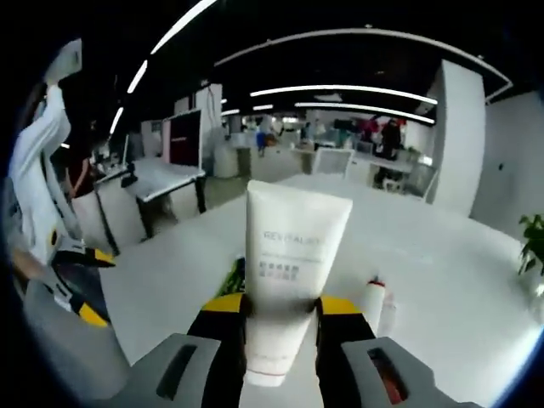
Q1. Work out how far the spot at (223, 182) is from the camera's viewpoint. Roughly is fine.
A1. ~3562 millimeters.

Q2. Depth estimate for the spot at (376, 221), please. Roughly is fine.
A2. ~579 millimeters.

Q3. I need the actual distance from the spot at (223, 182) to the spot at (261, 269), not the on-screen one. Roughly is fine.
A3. ~3733 millimeters.

